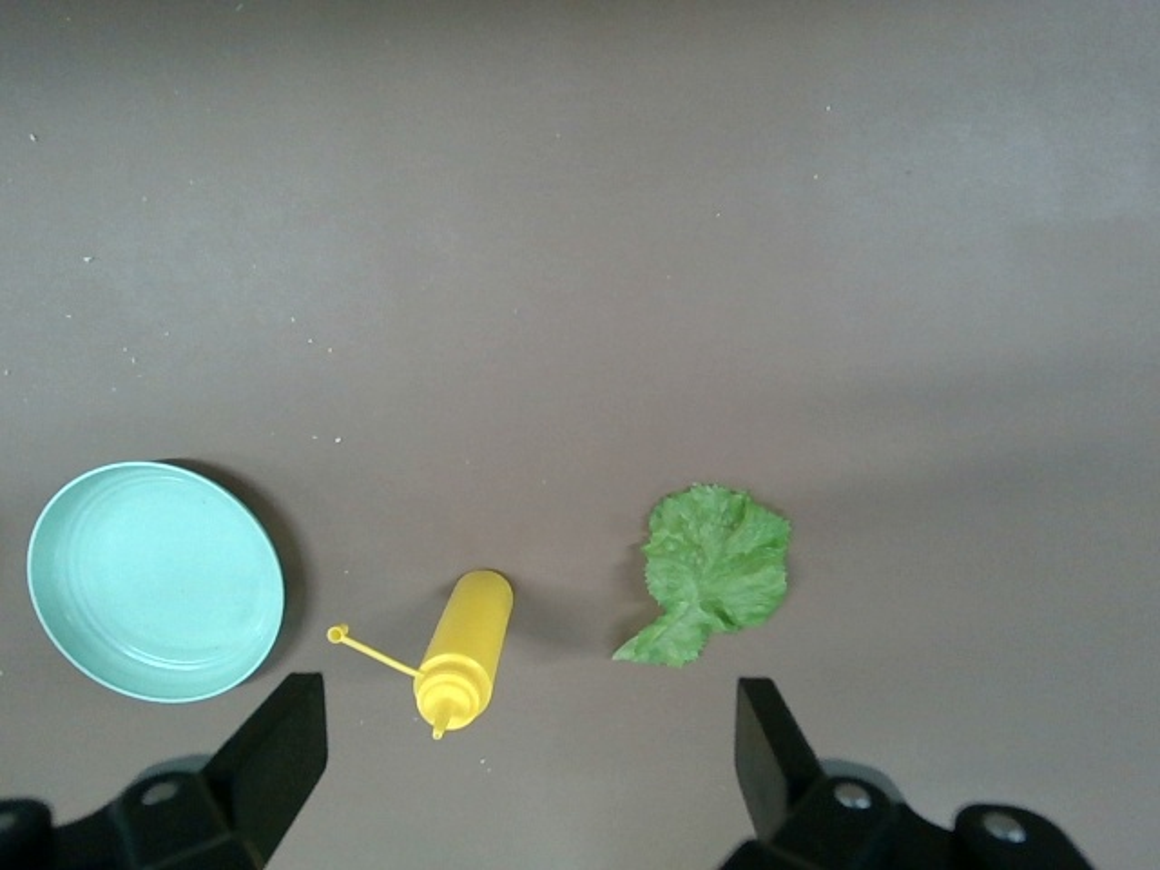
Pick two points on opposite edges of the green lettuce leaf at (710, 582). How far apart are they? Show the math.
True size ≈ 14.2 cm
Edge pixels: (690, 661), (734, 491)
Size in pixels = √((734 − 690)² + (661 − 491)²) = 176 px
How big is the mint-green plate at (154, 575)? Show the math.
True size ≈ 19.9 cm
Edge pixels: (36, 523), (273, 641)
Size in pixels = √((273 − 36)² + (641 − 523)²) = 265 px
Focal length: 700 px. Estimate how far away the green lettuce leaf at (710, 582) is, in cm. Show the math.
Distance from the camera = focal length × true size / size in pixels = 700 × 14.2 / 176 = 56.5 cm
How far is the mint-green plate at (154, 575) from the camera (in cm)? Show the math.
Distance from the camera = focal length × true size / size in pixels = 700 × 19.9 / 265 = 52.6 cm
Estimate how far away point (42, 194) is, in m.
0.506
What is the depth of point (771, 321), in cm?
51.2
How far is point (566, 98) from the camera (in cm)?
48.5
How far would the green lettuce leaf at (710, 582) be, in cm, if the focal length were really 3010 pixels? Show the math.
Distance from the camera = focal length × true size / size in pixels = 3010 × 14.2 / 176 = 242.9 cm
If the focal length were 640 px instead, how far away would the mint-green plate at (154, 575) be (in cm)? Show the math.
Distance from the camera = focal length × true size / size in pixels = 640 × 19.9 / 265 = 48.1 cm
